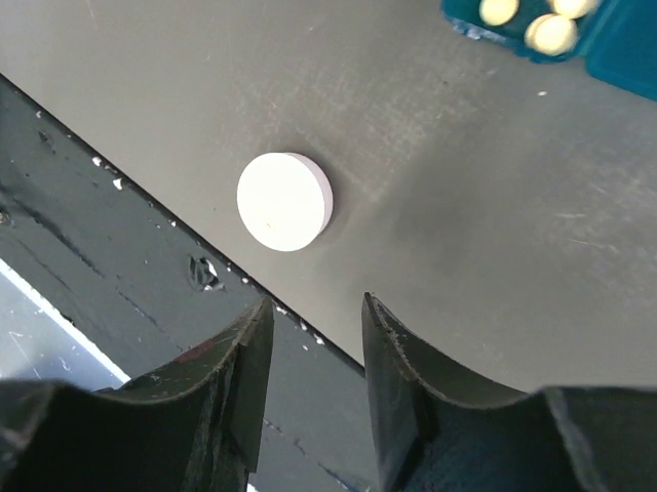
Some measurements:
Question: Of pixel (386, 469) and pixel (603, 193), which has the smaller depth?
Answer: Pixel (386, 469)

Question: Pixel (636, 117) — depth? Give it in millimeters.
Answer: 119 mm

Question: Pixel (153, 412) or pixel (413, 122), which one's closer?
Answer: Pixel (153, 412)

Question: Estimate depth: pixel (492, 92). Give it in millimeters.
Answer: 132 mm

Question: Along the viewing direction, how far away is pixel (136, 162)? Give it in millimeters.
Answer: 202 mm

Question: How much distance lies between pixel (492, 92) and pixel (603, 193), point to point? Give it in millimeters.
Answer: 48 mm

